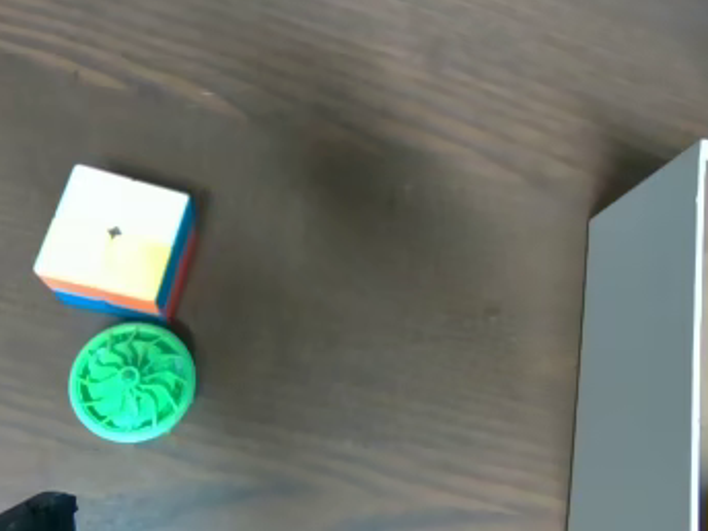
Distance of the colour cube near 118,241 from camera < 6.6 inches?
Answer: no
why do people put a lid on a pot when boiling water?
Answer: the lid traps heat, so the water boils faster.
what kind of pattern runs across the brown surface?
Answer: woodgrain
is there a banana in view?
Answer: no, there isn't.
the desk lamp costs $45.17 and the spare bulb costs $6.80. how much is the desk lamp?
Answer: it's $45.17.
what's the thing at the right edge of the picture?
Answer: it's a grey, flat-sided object that looks like the side of a box.
